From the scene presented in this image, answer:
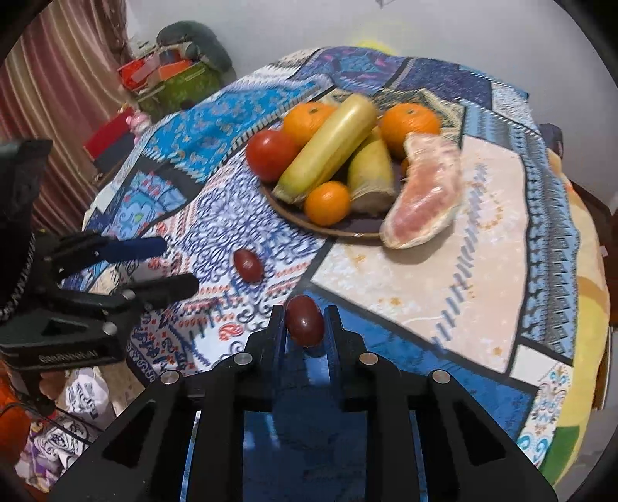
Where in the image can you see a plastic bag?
[81, 394]

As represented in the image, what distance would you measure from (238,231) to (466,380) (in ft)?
0.696

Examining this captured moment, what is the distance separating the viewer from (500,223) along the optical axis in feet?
0.537

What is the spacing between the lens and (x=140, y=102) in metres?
1.057

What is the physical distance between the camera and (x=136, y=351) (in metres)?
0.144

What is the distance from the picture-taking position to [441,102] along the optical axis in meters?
0.289

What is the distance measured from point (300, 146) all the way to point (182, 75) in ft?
4.673

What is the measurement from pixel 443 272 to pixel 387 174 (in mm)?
84

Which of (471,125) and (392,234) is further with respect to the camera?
(471,125)

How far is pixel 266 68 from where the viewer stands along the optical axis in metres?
0.427

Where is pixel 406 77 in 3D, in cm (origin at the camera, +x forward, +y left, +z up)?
(35.8, -21.7, 37.0)

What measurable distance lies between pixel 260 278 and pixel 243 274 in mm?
13

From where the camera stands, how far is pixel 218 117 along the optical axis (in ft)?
1.023

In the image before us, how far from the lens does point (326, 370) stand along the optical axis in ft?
0.431

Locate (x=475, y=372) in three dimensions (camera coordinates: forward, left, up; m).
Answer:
(0.114, -0.116, -0.078)

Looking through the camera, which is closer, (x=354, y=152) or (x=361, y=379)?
(x=361, y=379)

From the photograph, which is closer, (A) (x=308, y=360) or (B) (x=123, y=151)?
(A) (x=308, y=360)

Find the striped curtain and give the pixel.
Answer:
[66, 77]

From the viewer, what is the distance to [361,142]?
18.2 centimetres
